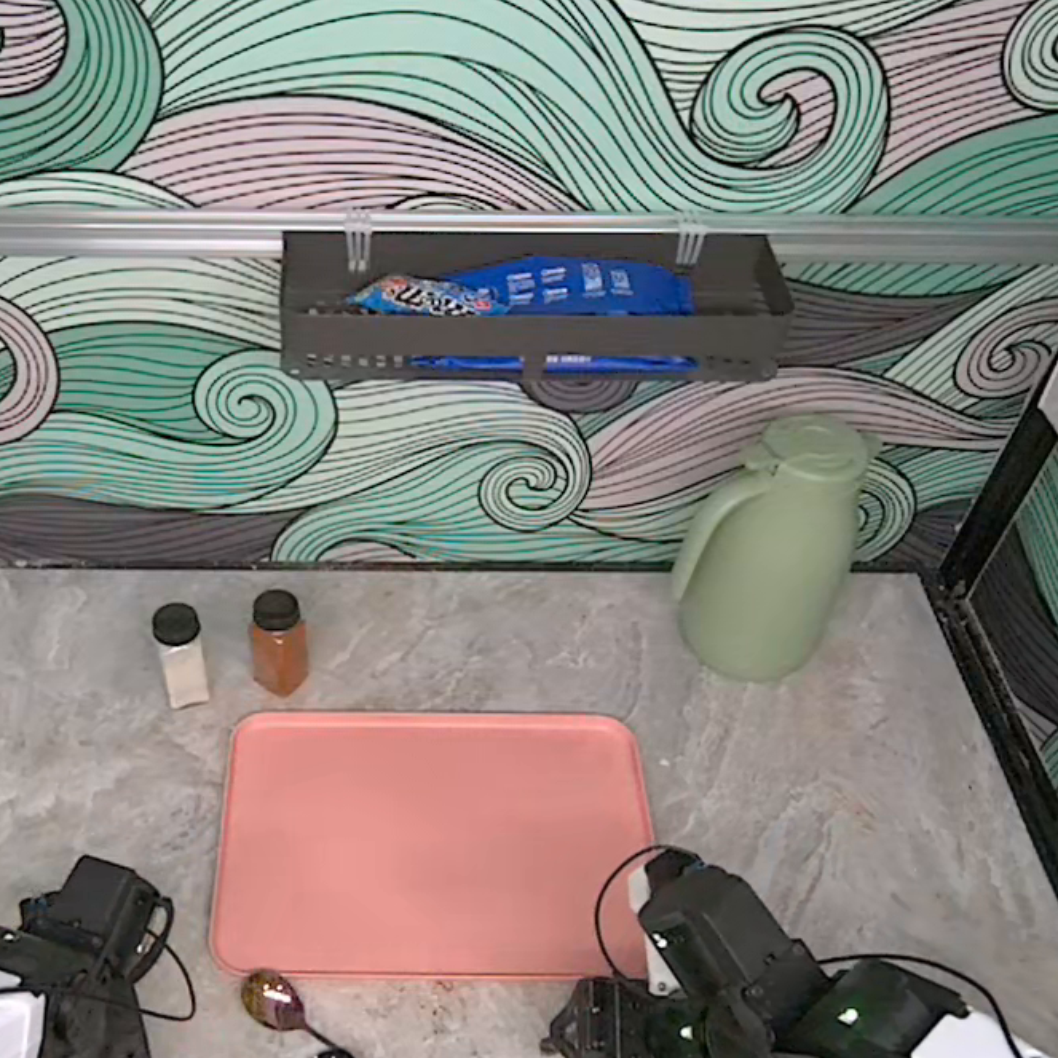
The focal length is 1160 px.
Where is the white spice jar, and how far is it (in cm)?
(176, 624), 105.9 cm
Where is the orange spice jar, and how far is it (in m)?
(280, 635), 1.077 m
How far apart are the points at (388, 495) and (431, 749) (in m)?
0.28
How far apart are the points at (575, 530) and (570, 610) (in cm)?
9.9
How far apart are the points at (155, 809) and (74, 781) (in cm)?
8.7
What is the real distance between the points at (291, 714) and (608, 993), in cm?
46.2
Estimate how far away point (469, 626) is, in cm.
119.2
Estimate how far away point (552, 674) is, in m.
1.15
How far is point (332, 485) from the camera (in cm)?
119.5
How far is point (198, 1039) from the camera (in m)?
0.91
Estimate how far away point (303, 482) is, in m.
1.20
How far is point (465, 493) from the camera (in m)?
1.22
